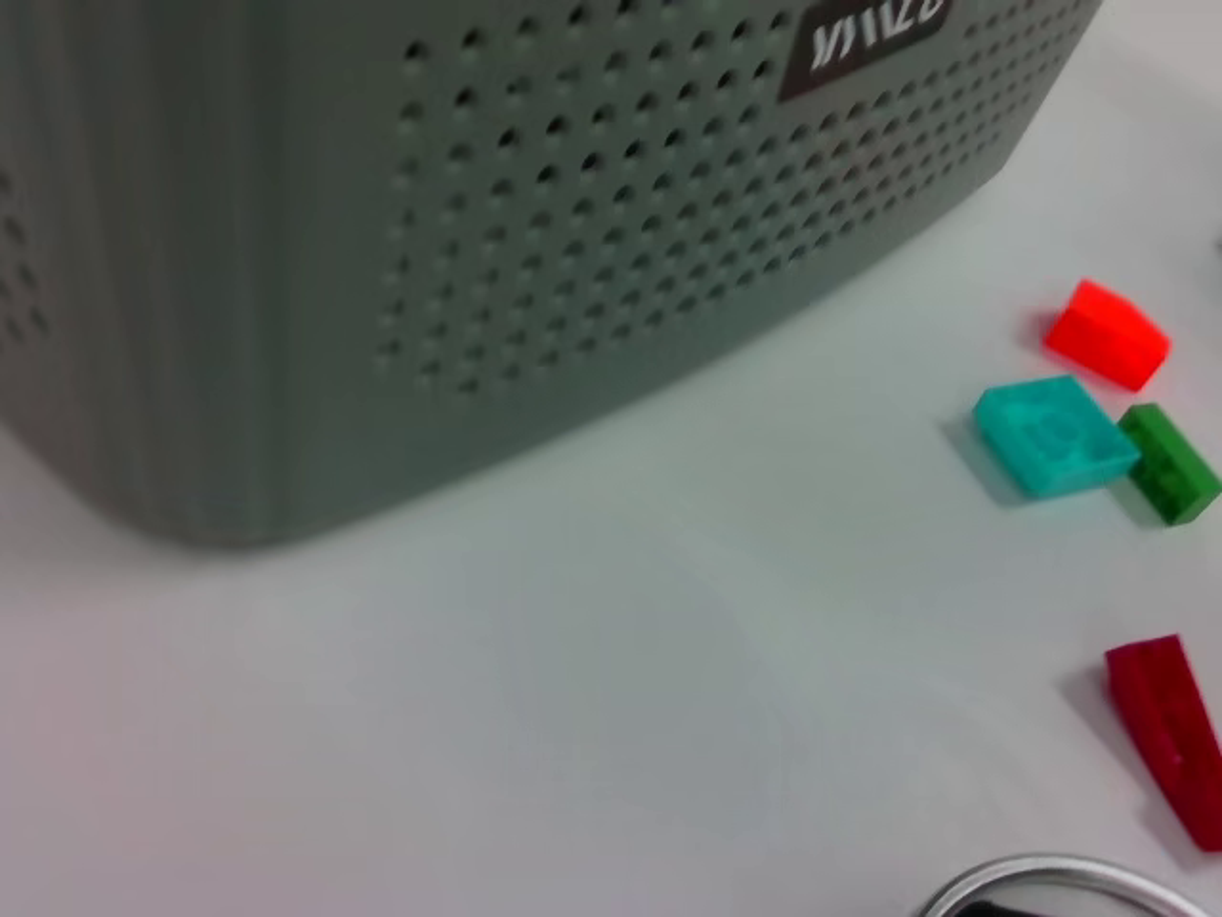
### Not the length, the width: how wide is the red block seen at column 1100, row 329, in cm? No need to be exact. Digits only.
3

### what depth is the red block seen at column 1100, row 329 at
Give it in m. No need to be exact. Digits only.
0.35

